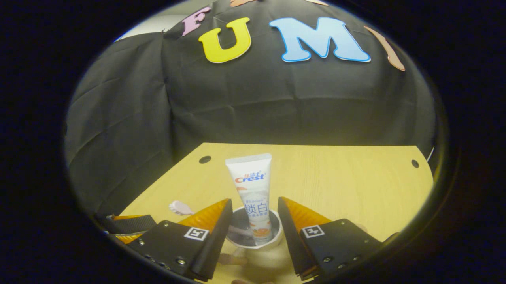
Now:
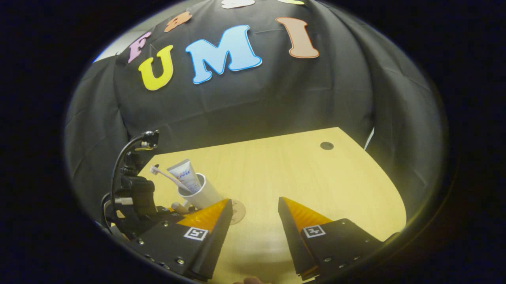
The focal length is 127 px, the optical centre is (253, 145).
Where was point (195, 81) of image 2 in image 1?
[285, 58]
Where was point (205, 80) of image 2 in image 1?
[301, 59]
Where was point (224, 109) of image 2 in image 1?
[323, 101]
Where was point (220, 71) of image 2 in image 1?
[323, 55]
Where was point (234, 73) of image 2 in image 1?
[340, 61]
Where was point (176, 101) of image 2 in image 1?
[253, 79]
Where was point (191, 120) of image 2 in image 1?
[271, 107]
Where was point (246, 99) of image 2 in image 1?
[352, 94]
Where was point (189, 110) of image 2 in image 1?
[271, 93]
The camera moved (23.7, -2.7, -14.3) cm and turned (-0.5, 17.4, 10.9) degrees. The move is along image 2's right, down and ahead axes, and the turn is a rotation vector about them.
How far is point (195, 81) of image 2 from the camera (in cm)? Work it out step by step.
Match in image 1: (285, 58)
Lens distortion: too large to triangulate
Depth by eye ≈ 53.3 cm
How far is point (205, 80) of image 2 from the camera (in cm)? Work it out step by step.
Match in image 1: (301, 59)
Lens distortion: too large to triangulate
Depth by eye ≈ 52.5 cm
